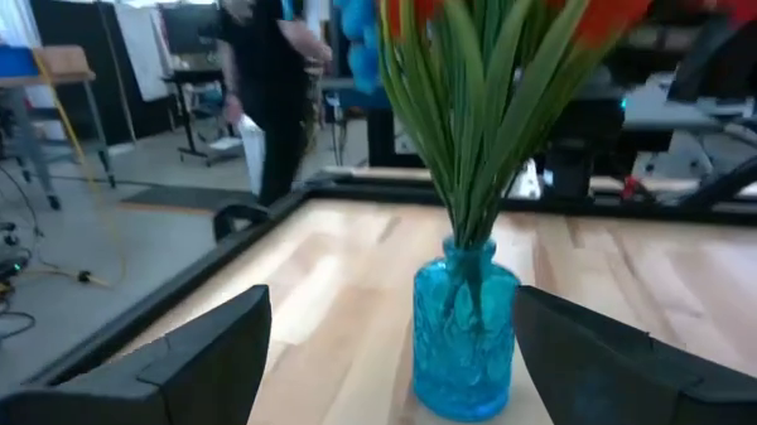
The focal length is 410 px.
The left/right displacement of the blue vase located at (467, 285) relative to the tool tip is five centimetres right.
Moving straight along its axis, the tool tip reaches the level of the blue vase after ten centimetres.
